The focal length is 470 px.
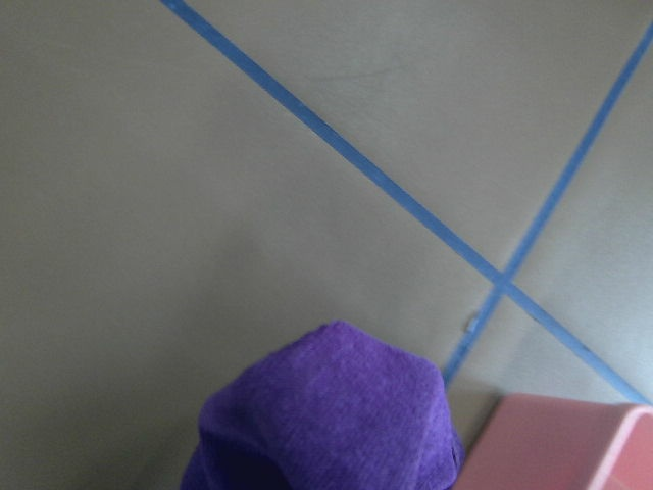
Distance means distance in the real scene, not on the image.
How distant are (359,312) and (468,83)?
190 mm

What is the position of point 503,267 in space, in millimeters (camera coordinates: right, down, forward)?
(128, 18, 343)

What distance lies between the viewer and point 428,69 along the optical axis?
1.121ft

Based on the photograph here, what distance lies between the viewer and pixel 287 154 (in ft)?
0.994

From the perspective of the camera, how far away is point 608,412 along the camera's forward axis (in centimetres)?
25.3

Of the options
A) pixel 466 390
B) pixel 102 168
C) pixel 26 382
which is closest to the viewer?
pixel 26 382

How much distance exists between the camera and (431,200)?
0.331m

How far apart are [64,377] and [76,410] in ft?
0.062

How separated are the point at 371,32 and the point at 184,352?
24.7 cm

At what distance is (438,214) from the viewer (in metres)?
0.331

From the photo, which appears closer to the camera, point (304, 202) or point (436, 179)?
point (304, 202)

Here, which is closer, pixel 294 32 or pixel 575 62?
pixel 294 32

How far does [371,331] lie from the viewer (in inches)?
12.14

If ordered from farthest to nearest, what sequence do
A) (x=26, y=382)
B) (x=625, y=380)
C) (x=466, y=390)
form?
(x=625, y=380)
(x=466, y=390)
(x=26, y=382)

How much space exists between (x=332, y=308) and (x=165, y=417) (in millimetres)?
115

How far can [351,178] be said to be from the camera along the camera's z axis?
1.032 feet

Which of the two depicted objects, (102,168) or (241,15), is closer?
(102,168)

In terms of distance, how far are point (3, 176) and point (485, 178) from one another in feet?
1.001

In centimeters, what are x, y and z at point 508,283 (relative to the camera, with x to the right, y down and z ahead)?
(13.1, 2.9, 34.3)

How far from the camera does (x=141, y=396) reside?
263 mm

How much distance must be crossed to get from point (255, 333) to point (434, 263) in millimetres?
130

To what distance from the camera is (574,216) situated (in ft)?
1.204

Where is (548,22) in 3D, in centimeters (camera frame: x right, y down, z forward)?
(17.9, -17.9, 38.1)
